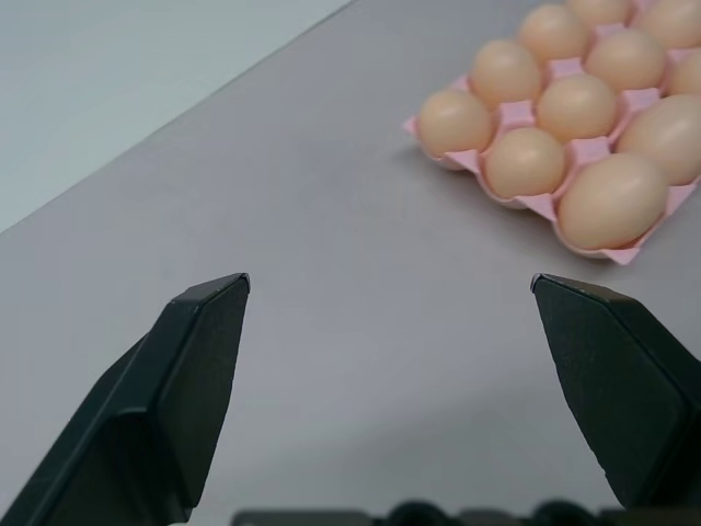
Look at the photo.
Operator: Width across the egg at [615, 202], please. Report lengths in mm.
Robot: About 49 millimeters
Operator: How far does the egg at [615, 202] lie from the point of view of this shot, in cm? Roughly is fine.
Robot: About 19 centimeters
